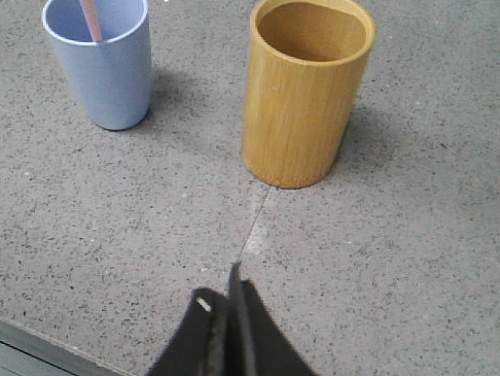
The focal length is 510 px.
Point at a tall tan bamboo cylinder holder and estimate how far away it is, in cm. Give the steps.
Pixel: (312, 38)
Endpoints: (248, 70), (352, 105)
Size in the image = sqrt((352 - 248)^2 + (105 - 70)^2) = 110 px
Physical size: about 7.6 cm
Distance = focal length * physical size / size in the image = 510 * 7.6 / 110 = 35.2 cm
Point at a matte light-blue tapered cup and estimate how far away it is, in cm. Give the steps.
Pixel: (108, 73)
Endpoints: (64, 71), (148, 35)
Size in the image = sqrt((148 - 64)^2 + (71 - 35)^2) = 91 px
Physical size: about 7.1 cm
Distance = focal length * physical size / size in the image = 510 * 7.1 / 91 = 39.8 cm
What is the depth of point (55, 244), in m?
0.386
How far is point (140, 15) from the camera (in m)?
0.401
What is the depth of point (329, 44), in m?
0.376
